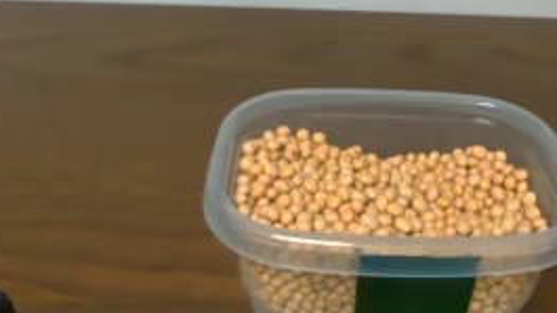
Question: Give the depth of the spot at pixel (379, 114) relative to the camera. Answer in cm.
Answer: roughly 34.7 cm

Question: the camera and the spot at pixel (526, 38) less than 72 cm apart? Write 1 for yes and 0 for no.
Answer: 1

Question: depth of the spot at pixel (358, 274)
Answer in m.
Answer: roughly 0.256 m

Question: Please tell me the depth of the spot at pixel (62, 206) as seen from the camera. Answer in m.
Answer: roughly 0.391 m

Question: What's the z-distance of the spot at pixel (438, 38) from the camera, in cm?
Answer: roughly 56.8 cm

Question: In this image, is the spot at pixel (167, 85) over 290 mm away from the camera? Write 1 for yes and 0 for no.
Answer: 1

